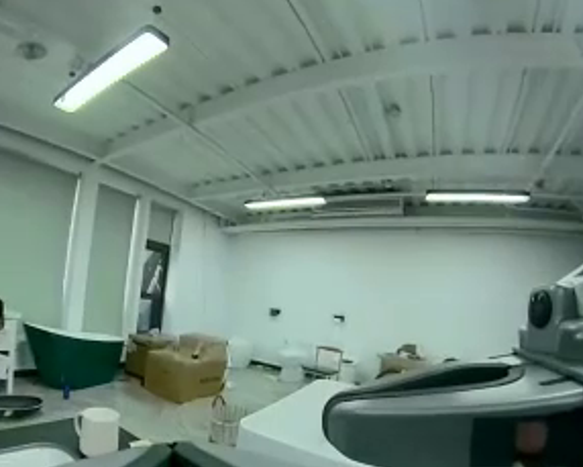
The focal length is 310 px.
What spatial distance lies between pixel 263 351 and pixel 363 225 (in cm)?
271.0

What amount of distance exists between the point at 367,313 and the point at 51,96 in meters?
5.035

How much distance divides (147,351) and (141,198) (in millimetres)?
2271

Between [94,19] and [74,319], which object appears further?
[74,319]

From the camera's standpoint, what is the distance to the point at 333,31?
2.056m

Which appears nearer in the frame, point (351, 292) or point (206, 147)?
point (206, 147)

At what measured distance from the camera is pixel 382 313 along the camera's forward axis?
194.08 inches

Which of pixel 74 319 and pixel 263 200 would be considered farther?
pixel 263 200

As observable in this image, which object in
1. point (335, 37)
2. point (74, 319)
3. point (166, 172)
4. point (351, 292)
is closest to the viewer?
point (335, 37)

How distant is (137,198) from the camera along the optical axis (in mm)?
4129

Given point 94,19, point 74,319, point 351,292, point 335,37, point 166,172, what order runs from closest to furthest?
point 94,19 < point 335,37 < point 74,319 < point 166,172 < point 351,292

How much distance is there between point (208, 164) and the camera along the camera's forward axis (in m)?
4.071

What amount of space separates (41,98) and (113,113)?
2.388 feet

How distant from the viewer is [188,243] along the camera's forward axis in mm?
5005

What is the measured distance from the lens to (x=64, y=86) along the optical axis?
218.5 centimetres

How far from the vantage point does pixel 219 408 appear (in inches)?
72.08

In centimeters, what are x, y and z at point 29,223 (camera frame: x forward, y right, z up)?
(258.1, -279.1, 24.6)

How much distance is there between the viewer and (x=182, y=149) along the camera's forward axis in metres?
3.651

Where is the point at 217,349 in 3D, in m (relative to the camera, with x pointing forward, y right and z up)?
(3.286, -0.787, -1.316)

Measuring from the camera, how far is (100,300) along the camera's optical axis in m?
3.370

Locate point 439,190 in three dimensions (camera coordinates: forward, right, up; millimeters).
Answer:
(3712, 1681, 505)

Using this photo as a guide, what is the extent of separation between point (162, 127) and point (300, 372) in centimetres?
384.0

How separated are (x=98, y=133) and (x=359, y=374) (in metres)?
5.015
